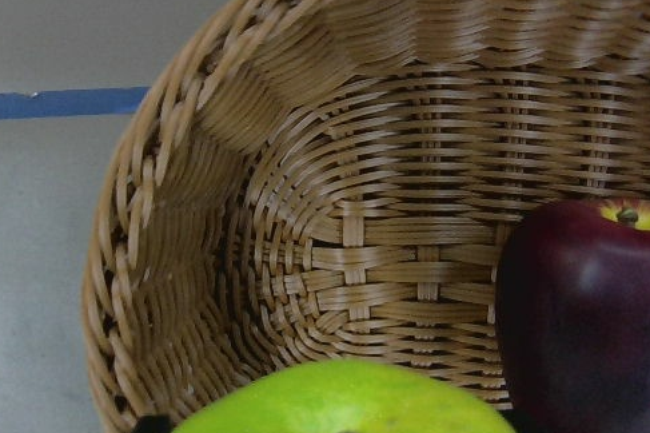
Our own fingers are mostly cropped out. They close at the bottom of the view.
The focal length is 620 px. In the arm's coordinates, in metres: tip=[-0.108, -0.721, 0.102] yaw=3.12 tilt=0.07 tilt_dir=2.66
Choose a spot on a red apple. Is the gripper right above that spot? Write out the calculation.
Red apple: pixel (602, 304)
Where the gripper would land: (298, 318)
Error right in the image ≈ 0.095 m
Error up in the image ≈ 0.018 m
Image right, in the arm's axes = (cos(yaw), sin(yaw)) = (cos(3.12), sin(3.12)) = (-1.000, 0.022)
Image up, in the arm's axes = (-sin(yaw), cos(yaw)) = (-0.022, -1.000)
Move = error right × image right + error up × image up = 0.095 × (-1.000, 0.022) + 0.018 × (-0.022, -1.000) = (-0.095, -0.016) m
New position = tip + move = (-0.108, -0.721) + (-0.095, -0.016) = (-0.203, -0.737) m
Distance to move = √((-0.095)² + (-0.016)²) = 0.096 m
Lined up (within 0.02 m)? 0.096 ≥ 0.02, so no
